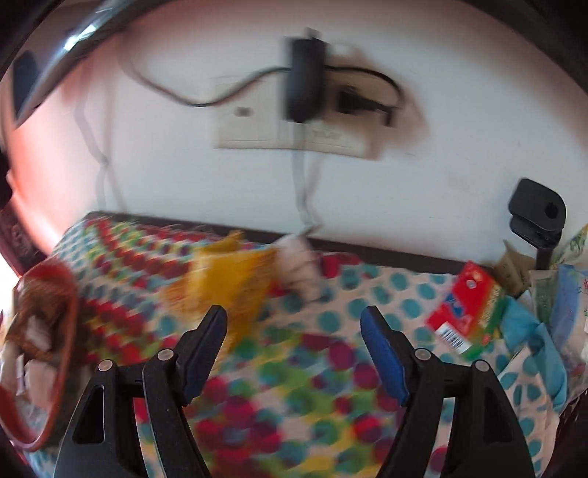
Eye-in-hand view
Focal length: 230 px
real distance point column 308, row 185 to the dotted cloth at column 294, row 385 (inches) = 8.3
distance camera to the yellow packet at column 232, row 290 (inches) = 6.6
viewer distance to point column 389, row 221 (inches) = 10.4
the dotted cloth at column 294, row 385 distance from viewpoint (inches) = 6.6
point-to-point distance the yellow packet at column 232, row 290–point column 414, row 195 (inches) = 8.6
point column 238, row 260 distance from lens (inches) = 6.9
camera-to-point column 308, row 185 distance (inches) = 10.1
